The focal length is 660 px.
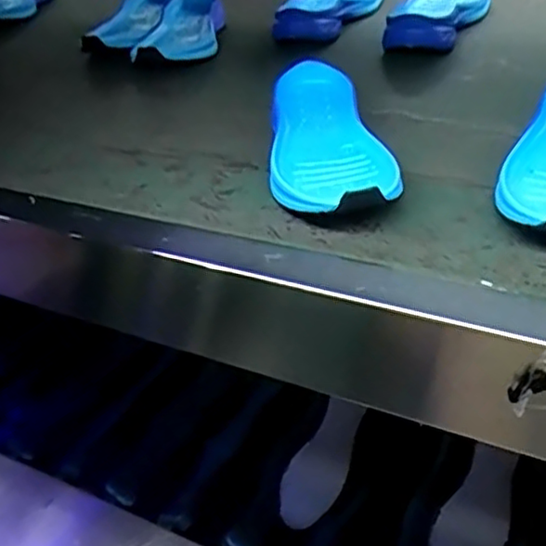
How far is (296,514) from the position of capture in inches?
32.24

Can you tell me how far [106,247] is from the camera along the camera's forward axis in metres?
0.548

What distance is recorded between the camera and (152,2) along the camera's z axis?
1054mm

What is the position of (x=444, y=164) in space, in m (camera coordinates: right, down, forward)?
(0.142, -0.089, 0.552)

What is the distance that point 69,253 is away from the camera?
1.830ft

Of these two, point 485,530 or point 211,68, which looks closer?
point 485,530

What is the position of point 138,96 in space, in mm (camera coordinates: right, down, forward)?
(-178, -234, 896)

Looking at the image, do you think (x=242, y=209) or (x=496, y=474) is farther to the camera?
(x=496, y=474)

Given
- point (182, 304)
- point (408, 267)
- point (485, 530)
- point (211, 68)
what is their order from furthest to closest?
point (211, 68)
point (485, 530)
point (182, 304)
point (408, 267)

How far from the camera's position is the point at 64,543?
2.613ft

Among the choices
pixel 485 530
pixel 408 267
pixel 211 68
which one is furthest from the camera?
pixel 211 68

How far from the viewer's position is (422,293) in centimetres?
40.4

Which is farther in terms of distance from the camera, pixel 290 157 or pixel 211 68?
pixel 211 68

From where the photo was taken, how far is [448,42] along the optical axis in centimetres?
77.5

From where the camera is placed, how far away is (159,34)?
891 millimetres

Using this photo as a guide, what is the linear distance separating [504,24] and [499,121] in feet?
0.932

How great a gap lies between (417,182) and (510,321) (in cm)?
18.6

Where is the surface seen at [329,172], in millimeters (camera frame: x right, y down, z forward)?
(44, -79, 526)

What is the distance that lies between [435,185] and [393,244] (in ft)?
0.297

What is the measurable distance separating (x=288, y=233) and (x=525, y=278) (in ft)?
0.554

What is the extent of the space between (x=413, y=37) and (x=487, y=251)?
0.414 m

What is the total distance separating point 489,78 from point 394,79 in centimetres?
12.8

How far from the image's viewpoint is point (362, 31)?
857mm
